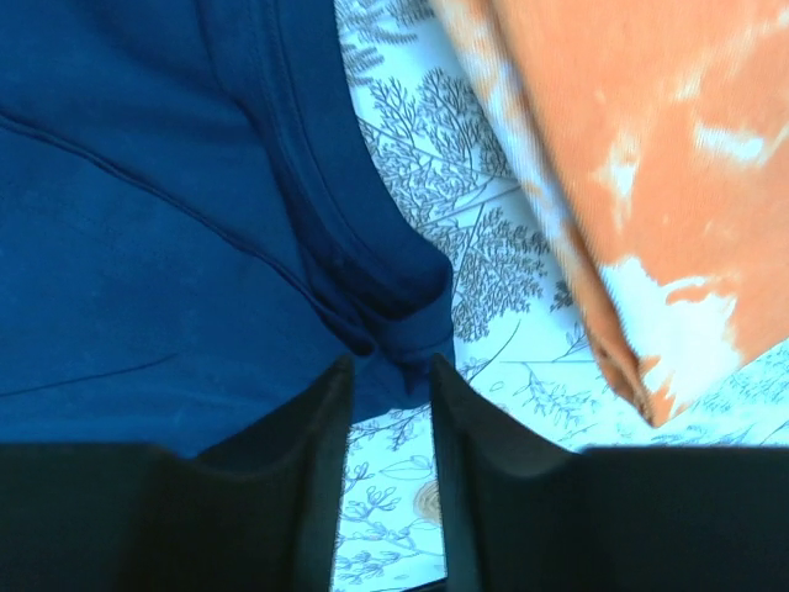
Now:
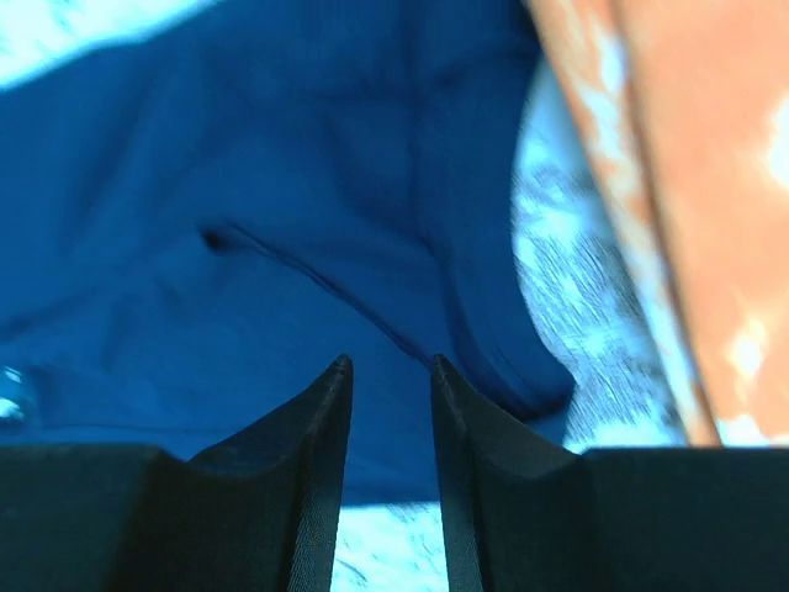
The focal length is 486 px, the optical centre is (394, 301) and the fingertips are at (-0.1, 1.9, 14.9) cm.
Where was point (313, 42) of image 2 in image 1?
out of view
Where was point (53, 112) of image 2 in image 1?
out of view
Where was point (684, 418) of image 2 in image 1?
[574, 285]
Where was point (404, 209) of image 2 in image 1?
[200, 57]
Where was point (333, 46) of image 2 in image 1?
out of view
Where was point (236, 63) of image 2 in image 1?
out of view
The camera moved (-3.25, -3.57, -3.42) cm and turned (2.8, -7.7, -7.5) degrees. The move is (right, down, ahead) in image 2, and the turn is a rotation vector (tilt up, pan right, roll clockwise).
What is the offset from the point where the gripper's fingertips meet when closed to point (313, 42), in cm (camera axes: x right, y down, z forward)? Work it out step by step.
Match in image 1: out of view, so can't triangulate
Depth by eye ≈ 15.2 cm
Right of the camera = (x - centre x) · depth / focal length = (313 - 394) · 15.2 / 486 = -2.5 cm
Down from the camera = (y - centre y) · depth / focal length = (42 - 301) · 15.2 / 486 = -8.1 cm
From the fingertips = (right, down, depth) - fingertips = (-2.5, -8.1, 15.2) - (-0.1, 1.9, 14.9) = (-2.4, -10.0, 0.3) cm
Would the fingertips close on that exact spot? no
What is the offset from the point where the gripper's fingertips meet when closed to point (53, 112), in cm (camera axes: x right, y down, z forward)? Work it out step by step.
Match in image 1: out of view, so can't triangulate
Depth by eye ≈ 17.4 cm
Right of the camera ≈ -12.4 cm
Down from the camera ≈ -6.9 cm
From the fingertips = (right, down, depth) - fingertips = (-12.4, -6.9, 17.4) - (-0.1, 1.9, 14.9) = (-12.3, -8.8, 2.5) cm
Would the fingertips close on that exact spot? no
